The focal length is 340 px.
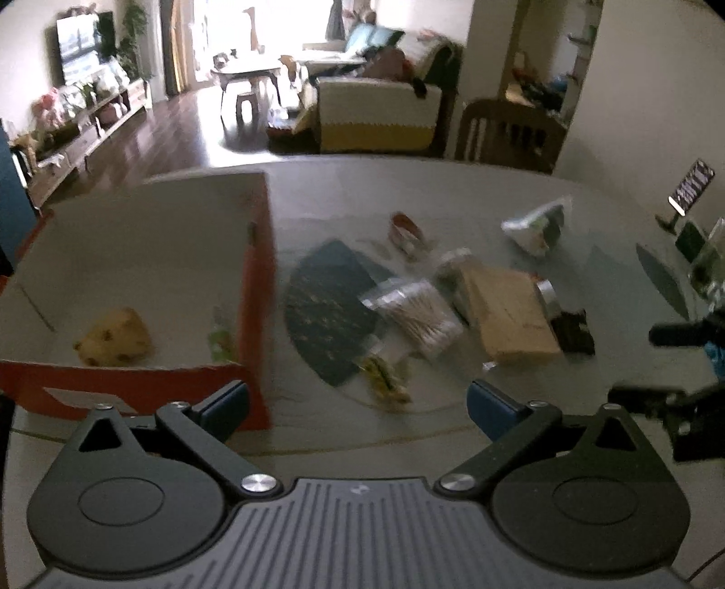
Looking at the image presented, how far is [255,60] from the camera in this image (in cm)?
269.2

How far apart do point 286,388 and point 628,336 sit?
1.360 ft

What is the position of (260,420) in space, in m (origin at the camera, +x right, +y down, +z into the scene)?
(-0.073, 0.086, 0.236)

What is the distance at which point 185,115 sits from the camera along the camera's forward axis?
2785 mm

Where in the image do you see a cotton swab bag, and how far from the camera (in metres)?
(415,313), 0.325 metres

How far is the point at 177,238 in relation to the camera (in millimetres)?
341

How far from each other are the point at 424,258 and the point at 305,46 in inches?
177.33

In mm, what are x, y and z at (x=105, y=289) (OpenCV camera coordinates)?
(-299, -17, 320)

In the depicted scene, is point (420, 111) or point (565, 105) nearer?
point (420, 111)

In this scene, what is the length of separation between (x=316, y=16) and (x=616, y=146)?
413.1 cm

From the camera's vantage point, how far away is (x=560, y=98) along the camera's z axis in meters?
2.527

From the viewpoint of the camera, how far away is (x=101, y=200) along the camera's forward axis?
280 mm

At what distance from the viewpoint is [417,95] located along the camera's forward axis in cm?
159.9

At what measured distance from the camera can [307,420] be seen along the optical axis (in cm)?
25.5

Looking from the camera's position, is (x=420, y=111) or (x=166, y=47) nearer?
(x=420, y=111)

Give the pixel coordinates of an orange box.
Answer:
[254, 290]

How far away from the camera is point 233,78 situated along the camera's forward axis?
7.937 ft

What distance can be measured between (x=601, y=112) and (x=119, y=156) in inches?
126.66

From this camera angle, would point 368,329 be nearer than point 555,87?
Yes
